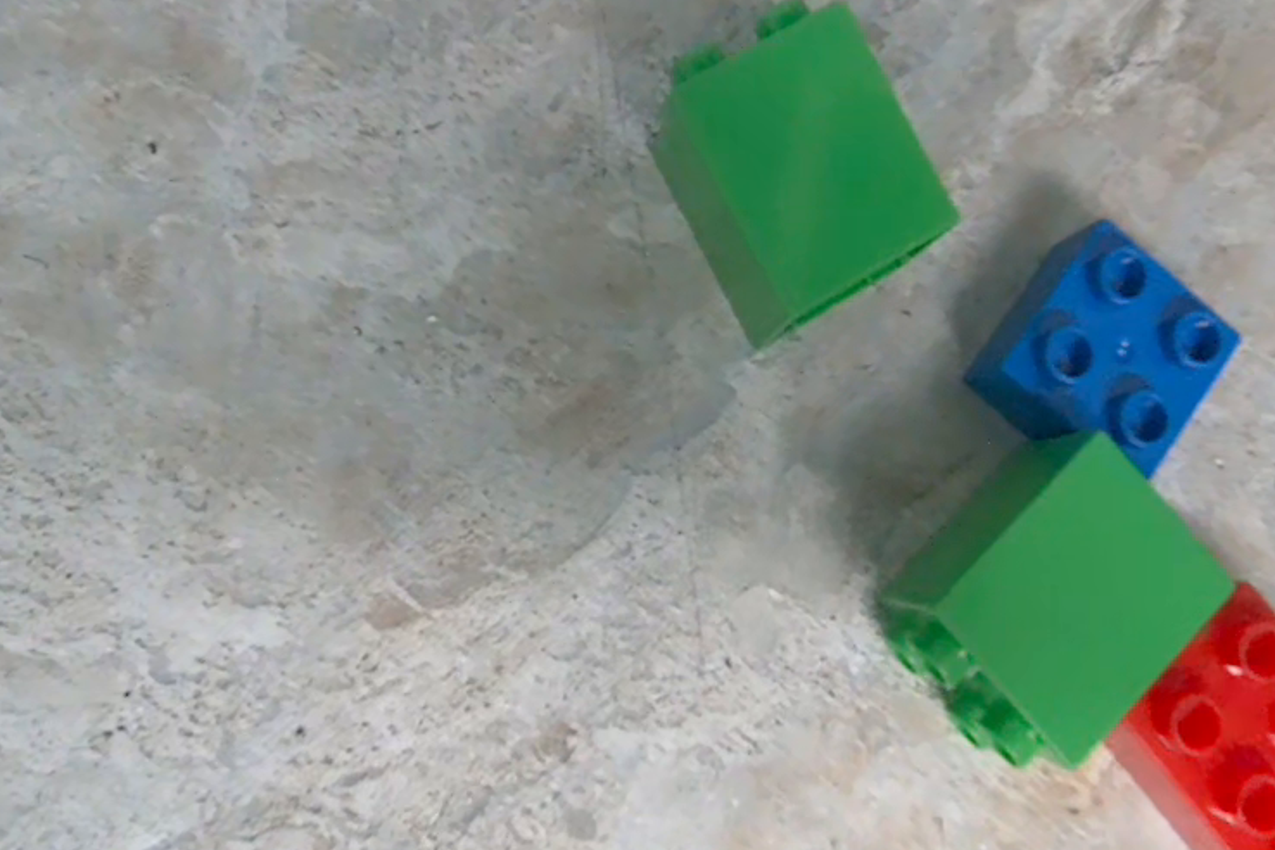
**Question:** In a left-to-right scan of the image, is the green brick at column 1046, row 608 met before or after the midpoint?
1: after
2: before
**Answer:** 1

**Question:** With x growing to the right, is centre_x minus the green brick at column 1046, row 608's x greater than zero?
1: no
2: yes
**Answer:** 1

